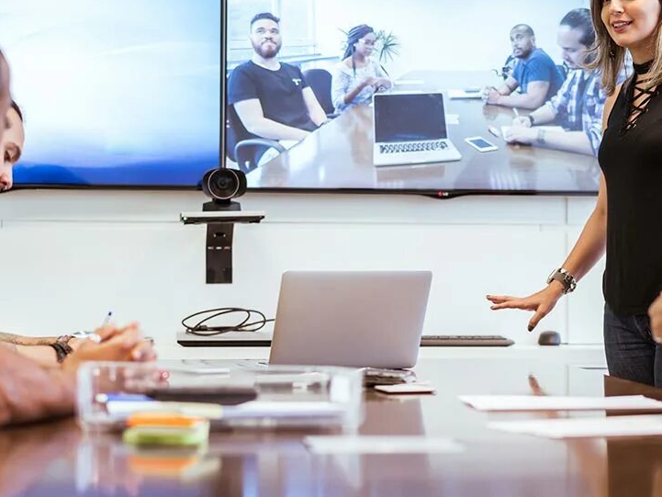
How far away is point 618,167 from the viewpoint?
247cm

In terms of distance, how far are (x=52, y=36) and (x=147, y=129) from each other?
1.47ft

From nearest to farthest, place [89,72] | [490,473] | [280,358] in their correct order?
[490,473]
[280,358]
[89,72]

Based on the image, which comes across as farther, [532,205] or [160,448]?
[532,205]

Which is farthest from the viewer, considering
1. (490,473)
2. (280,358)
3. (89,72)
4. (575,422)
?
(89,72)

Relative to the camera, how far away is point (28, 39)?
402 cm

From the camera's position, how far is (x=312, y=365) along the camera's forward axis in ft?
7.55

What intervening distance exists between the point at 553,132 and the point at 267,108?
101 centimetres

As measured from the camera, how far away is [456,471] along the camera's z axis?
118 cm

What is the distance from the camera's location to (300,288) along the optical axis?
2.26 metres

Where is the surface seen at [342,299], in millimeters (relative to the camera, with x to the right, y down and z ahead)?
(22, 99, 2280)

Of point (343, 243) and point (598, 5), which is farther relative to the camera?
point (343, 243)

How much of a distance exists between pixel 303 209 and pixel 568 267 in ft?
5.09

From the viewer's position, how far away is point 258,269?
4.08m

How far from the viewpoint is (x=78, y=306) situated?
406 centimetres

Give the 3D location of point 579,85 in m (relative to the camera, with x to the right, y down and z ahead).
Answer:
(0.88, -0.57, 4.08)

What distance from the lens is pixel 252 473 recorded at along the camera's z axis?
45.9 inches

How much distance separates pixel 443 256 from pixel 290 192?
1.90ft

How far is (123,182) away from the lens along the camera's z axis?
4.04 meters

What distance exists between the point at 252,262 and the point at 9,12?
1177 millimetres

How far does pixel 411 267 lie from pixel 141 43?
121 cm

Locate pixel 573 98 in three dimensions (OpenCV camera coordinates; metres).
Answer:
(0.85, -0.53, 4.08)
